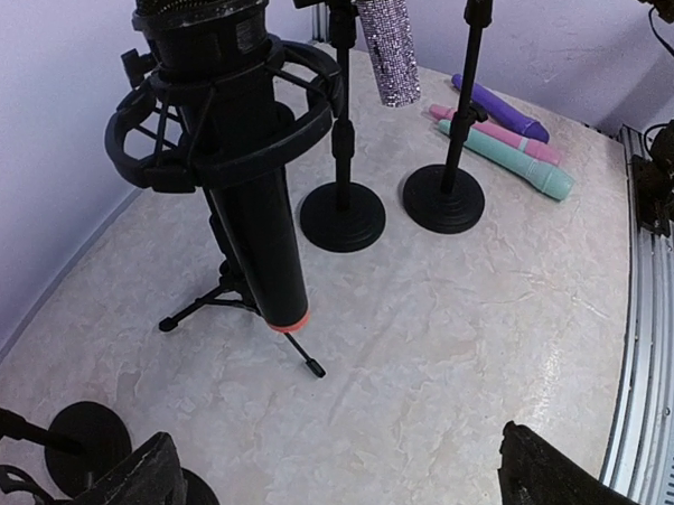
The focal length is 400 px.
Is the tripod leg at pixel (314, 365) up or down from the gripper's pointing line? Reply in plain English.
Go down.
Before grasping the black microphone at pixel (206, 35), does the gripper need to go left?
yes
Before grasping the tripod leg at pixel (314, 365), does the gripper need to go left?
yes
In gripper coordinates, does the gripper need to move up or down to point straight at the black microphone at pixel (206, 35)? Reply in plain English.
Move the gripper up.
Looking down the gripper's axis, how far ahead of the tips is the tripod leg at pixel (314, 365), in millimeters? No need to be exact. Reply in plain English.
Roughly 235 mm ahead of the tips.
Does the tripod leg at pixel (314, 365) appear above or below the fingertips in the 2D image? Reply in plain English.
In the 2D image, the tripod leg at pixel (314, 365) is above the fingertips.
